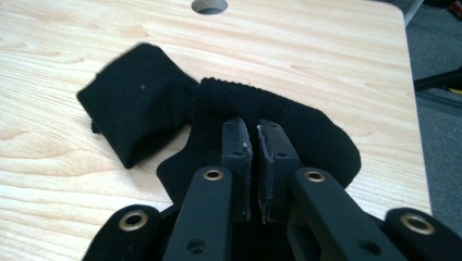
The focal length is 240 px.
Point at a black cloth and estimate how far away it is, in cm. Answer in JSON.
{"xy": [135, 100], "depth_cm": 17.5}
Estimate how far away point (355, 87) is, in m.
0.232
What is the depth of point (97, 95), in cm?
18.5
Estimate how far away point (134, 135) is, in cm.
16.7
